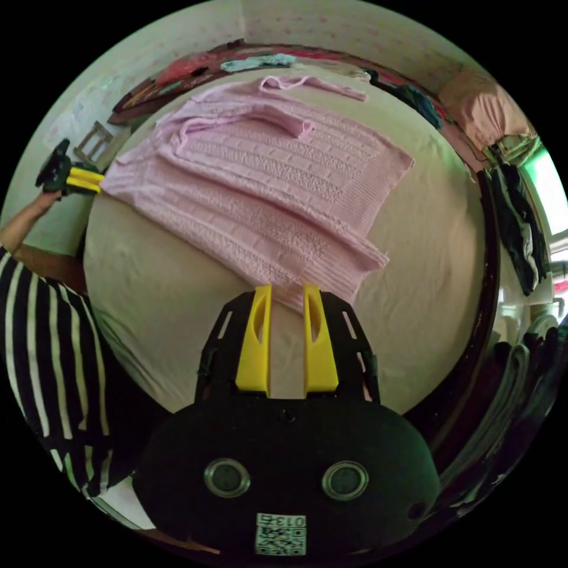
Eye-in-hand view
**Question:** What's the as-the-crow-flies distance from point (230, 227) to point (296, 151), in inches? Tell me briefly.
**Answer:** Estimated: 6.1 inches.

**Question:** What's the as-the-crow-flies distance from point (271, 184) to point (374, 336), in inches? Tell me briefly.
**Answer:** Estimated: 9.3 inches.

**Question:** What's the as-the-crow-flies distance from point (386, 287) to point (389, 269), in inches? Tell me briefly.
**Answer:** Estimated: 1.0 inches.

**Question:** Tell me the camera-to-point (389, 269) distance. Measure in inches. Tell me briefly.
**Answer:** I'd estimate 7.5 inches.

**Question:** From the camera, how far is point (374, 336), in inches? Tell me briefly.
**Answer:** 7.3 inches or so.

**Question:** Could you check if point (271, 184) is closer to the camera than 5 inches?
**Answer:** no

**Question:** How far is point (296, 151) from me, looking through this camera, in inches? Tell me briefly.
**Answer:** 7.8 inches.

